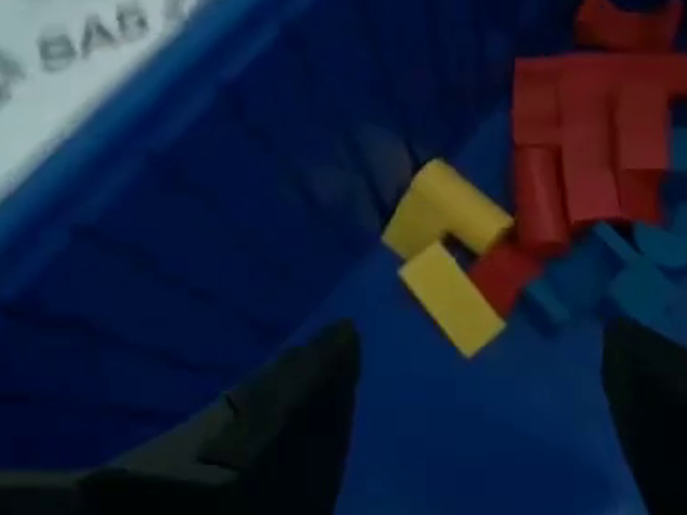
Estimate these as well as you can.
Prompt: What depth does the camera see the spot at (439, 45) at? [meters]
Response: 0.277 m

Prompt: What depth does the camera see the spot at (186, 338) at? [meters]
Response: 0.283 m

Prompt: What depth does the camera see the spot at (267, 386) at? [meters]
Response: 0.080 m

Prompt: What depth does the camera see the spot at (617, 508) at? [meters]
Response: 0.298 m

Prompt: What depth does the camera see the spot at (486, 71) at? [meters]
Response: 0.329 m

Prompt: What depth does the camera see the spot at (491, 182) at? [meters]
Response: 0.367 m

